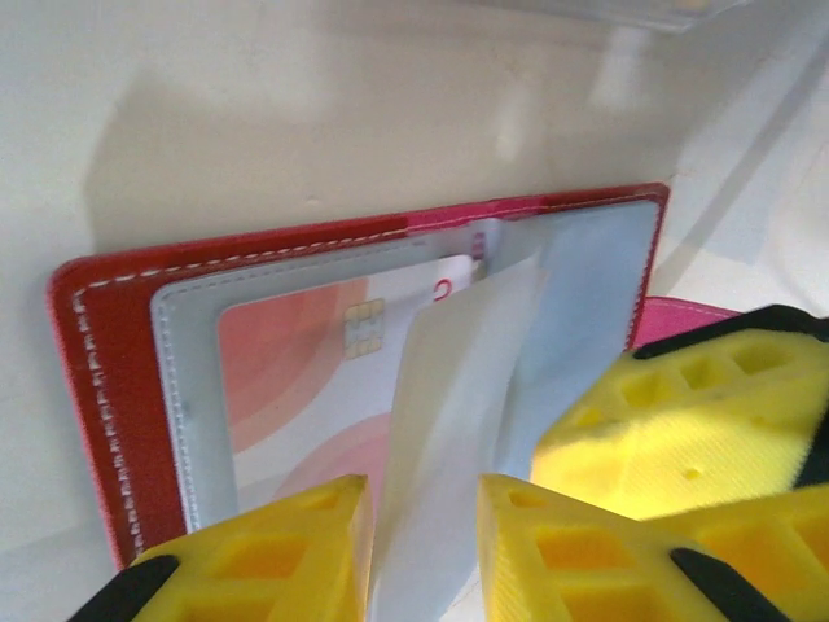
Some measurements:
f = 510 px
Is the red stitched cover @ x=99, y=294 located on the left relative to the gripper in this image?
yep

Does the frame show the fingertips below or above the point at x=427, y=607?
above

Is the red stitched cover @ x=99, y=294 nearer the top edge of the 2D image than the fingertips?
yep

